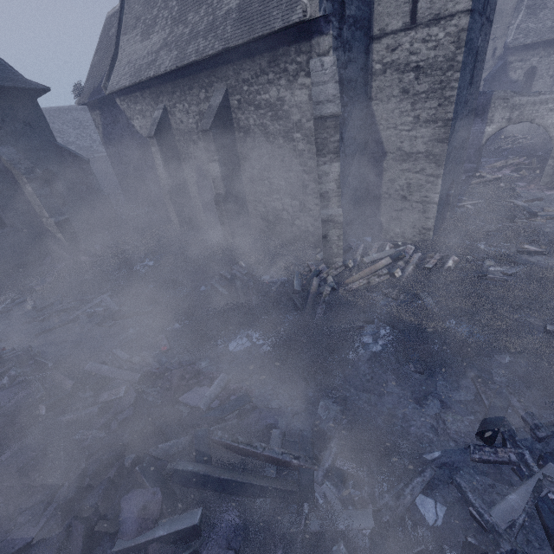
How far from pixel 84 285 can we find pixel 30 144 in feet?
24.6

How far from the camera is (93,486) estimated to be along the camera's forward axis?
4.14 m

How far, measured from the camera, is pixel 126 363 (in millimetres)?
7090

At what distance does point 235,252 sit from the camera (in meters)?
11.5

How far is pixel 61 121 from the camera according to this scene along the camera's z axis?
35906mm

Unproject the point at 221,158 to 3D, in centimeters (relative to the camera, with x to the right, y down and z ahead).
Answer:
(-211, -447, 1048)

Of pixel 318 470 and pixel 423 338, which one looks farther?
pixel 423 338

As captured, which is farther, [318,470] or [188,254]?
[188,254]

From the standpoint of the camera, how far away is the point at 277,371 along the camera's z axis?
6277 millimetres

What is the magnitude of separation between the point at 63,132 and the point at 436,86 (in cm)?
4369

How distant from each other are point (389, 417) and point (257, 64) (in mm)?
10275

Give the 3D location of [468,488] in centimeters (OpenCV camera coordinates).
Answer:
(268, 295, 387)

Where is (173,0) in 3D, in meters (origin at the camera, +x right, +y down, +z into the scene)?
(-4.20, -11.22, 11.23)

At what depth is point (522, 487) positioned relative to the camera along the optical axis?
12.5ft

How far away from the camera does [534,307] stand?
6863 mm

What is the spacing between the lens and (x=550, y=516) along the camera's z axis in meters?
3.53

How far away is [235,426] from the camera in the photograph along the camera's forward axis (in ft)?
16.1

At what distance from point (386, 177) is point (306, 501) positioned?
9889 millimetres

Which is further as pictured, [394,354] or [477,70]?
[477,70]

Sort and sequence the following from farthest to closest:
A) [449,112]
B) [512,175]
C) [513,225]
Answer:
[512,175] > [513,225] > [449,112]

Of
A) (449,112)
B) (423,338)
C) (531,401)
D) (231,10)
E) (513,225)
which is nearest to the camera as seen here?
(531,401)

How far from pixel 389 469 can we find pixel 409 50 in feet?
34.2

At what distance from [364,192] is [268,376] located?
25.9 feet
